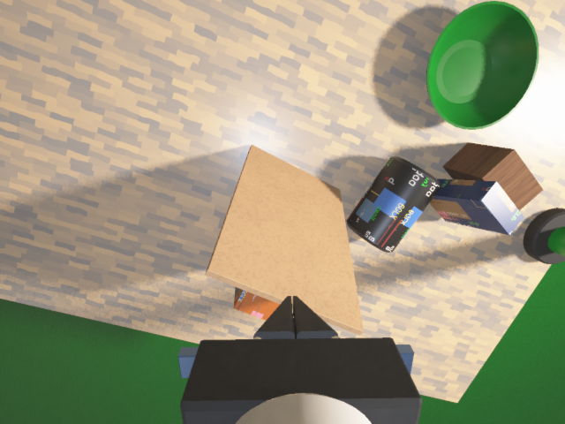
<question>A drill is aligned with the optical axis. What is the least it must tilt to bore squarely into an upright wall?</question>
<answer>71 deg.</answer>
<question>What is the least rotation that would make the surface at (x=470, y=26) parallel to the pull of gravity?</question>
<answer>45 deg.</answer>
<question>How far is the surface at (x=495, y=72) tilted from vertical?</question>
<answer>56 deg.</answer>
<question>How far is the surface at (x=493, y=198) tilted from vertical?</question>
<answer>76 deg.</answer>
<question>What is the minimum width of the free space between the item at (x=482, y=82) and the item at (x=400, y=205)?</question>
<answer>6.6 cm.</answer>
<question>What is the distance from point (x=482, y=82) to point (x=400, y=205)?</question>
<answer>20.5 cm.</answer>
